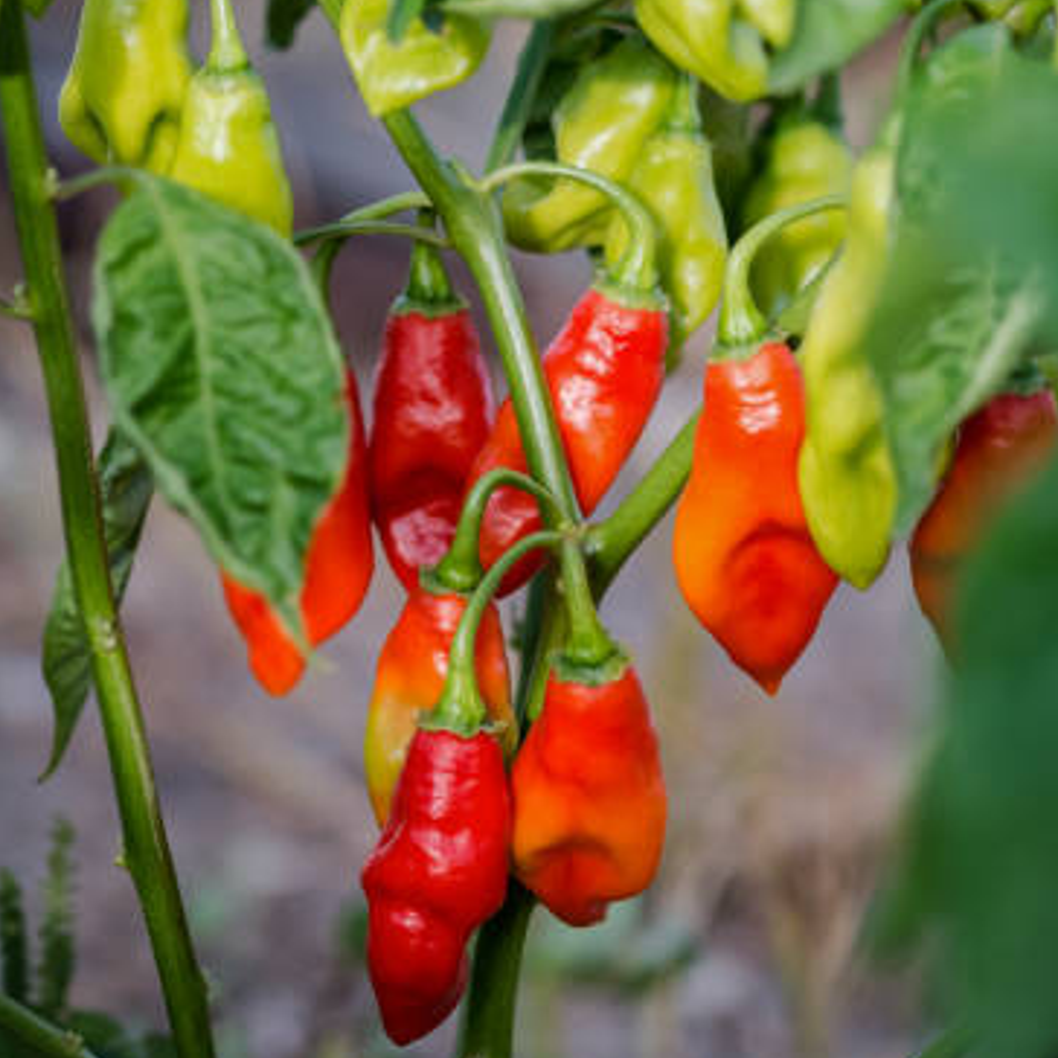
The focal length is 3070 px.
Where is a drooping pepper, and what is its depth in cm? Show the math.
Pixel: (748, 489)
Edge pixels: (748, 233), (771, 693)
Apparent size = sqrt((771 - 748)^2 + (693 - 233)^2) = 461 px
Actual size: about 6.7 cm
Distance = focal length * actual size / apparent size = 3070 * 6.7 / 461 = 44.6 cm
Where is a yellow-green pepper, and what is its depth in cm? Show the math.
Pixel: (853, 393)
Edge pixels: (841, 574), (882, 143)
Apparent size = sqrt((882 - 841)^2 + (574 - 143)^2) = 433 px
Actual size: about 5.7 cm
Distance = focal length * actual size / apparent size = 3070 * 5.7 / 433 = 40.4 cm
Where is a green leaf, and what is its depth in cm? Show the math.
Pixel: (222, 376)
Edge pixels: (152, 178), (297, 626)
Apparent size = sqrt((297 - 152)^2 + (626 - 178)^2) = 471 px
Actual size: about 5.8 cm
Distance = focal length * actual size / apparent size = 3070 * 5.8 / 471 = 37.8 cm
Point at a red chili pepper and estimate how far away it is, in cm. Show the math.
Pixel: (425, 417)
Edge pixels: (411, 588), (434, 254)
Apparent size = sqrt((434 - 411)^2 + (588 - 254)^2) = 335 px
Actual size: about 5.3 cm
Distance = focal length * actual size / apparent size = 3070 * 5.3 / 335 = 48.6 cm
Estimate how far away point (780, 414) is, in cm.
44.6
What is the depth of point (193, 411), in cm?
37.9
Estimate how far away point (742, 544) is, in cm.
44.8
